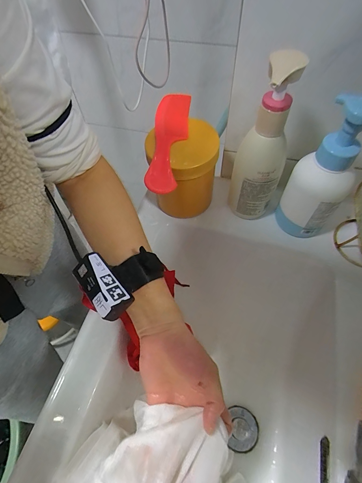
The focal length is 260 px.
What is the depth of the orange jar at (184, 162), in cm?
42.7
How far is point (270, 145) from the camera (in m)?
0.33
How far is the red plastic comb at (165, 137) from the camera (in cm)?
37.9
